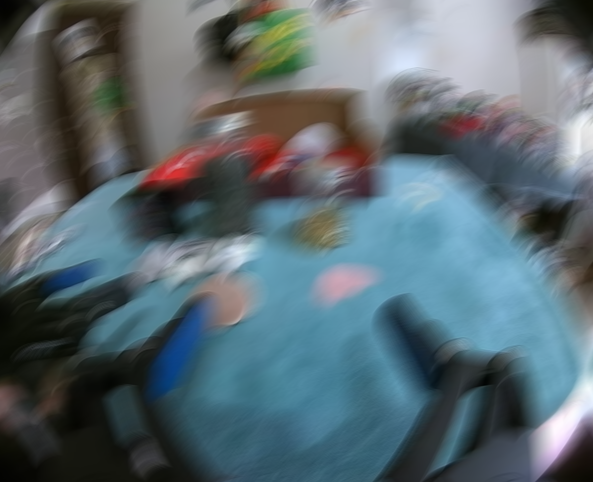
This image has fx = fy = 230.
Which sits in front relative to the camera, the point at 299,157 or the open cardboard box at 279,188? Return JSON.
{"value": "open cardboard box at 279,188"}
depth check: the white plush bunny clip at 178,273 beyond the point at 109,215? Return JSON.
{"value": false}
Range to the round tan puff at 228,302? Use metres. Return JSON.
{"value_m": 0.160}
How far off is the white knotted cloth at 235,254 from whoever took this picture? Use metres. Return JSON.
{"value_m": 0.177}
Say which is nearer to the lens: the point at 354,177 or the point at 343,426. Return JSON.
{"value": "point at 343,426"}
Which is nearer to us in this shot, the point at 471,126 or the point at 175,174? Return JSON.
{"value": "point at 175,174"}
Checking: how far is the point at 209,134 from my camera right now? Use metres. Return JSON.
{"value_m": 0.165}
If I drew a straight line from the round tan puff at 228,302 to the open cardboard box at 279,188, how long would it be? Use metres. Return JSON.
{"value_m": 0.176}
